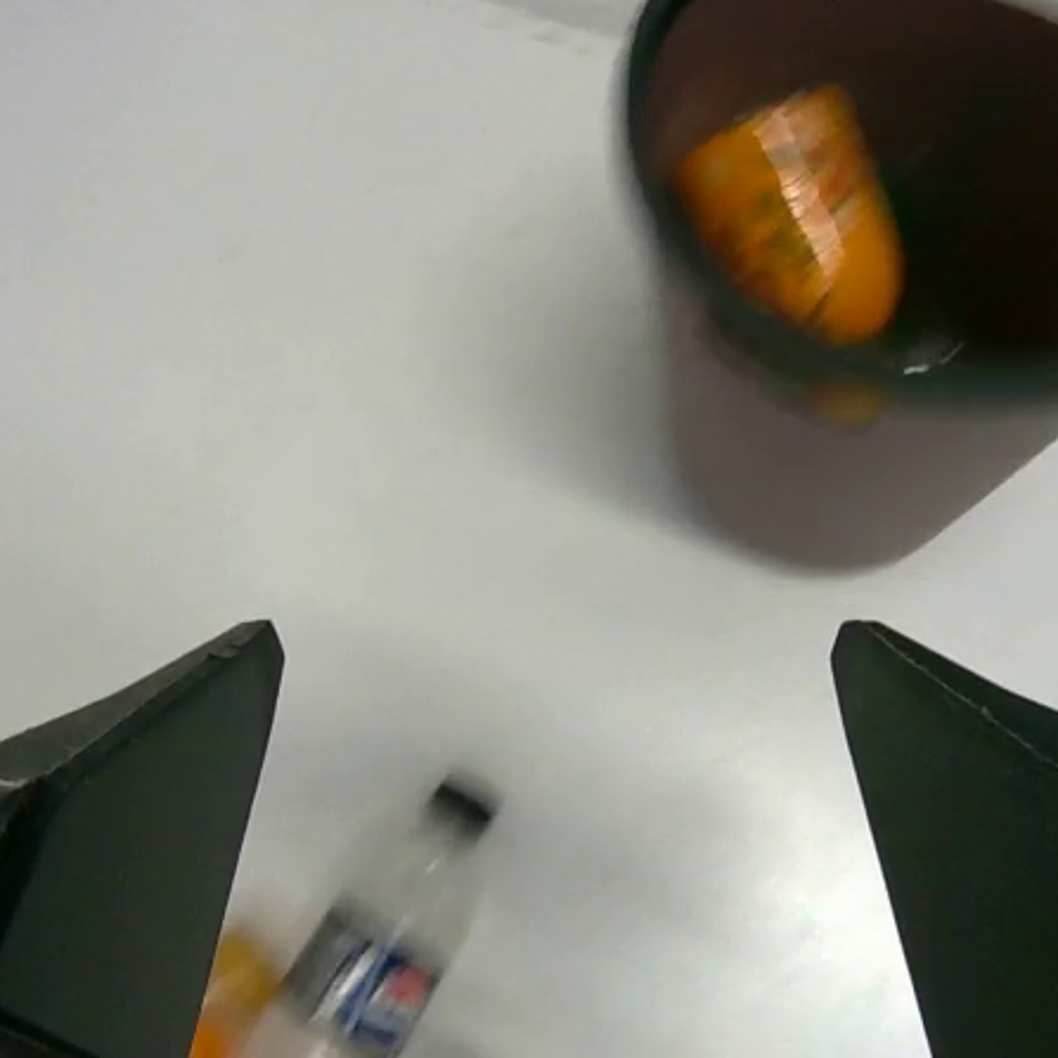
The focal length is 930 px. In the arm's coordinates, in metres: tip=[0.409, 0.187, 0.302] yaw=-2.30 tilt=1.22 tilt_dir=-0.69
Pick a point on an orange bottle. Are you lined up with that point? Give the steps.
Orange bottle: at (782, 195)
Where the gripper would land if lowered straight down: (631, 785)
Gap right in the image ≈ 0.065 m
Gap up in the image ≈ 0.176 m
Image right, in the arm's axes = (cos(yaw), sin(yaw)) = (cos(-2.30), sin(-2.30)) = (-0.666, -0.746)
Image up, in the arm's axes = (-sin(yaw), cos(yaw)) = (0.746, -0.666)
Move = gap right * image right + gap up * image up = 0.065 * (-0.666, -0.746) + 0.176 * (0.746, -0.666) = (0.088, -0.166) m
Target = tip + move = (0.409, 0.187) + (0.088, -0.166) = (0.497, 0.021) m
Length of the move = sqrt(0.088^2 + (-0.166)^2) = 0.188 m
Lined up (within 0.02 m)? 0.188 >= 0.02, so no
